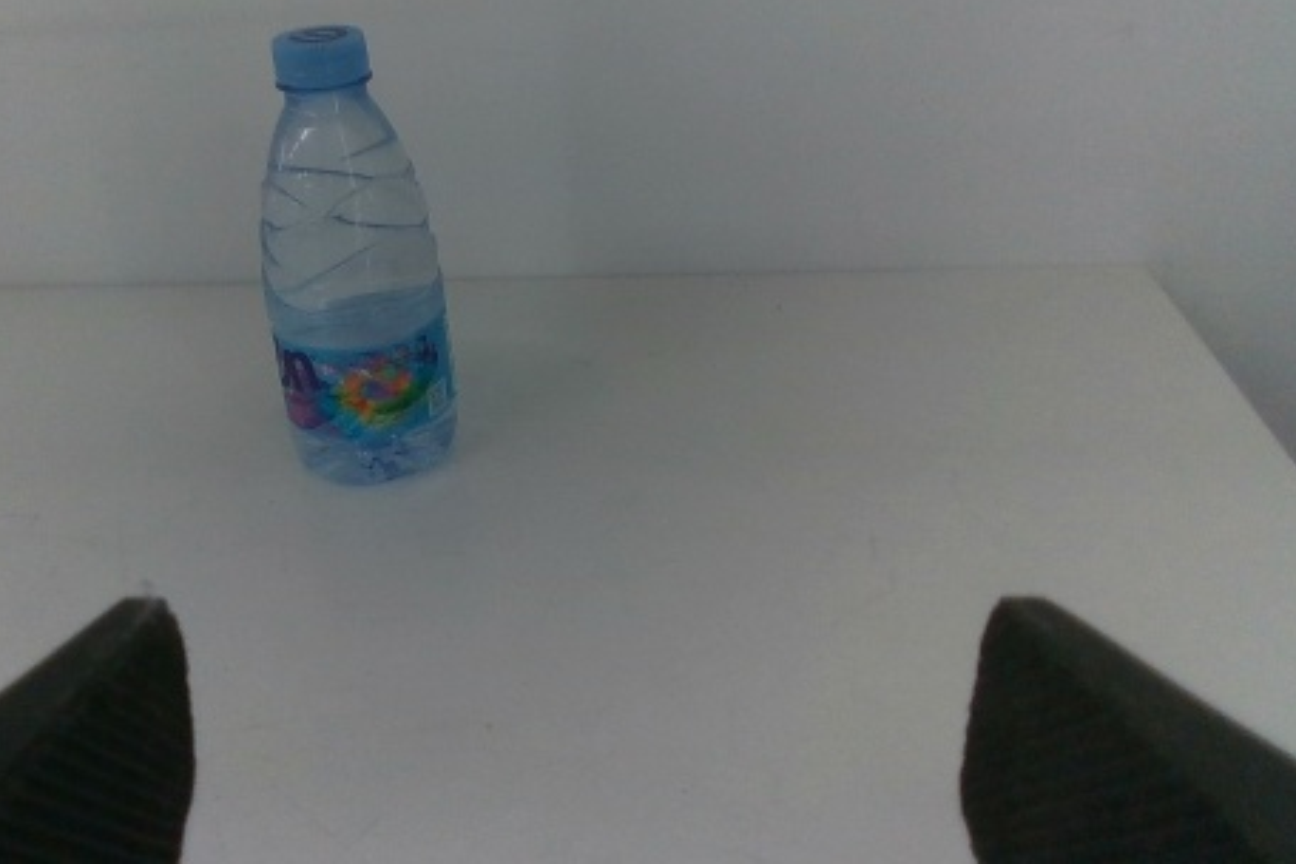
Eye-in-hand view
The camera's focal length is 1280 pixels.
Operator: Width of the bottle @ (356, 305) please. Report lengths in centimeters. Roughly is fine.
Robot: 6
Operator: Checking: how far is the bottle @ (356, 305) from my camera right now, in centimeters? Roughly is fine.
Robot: 45
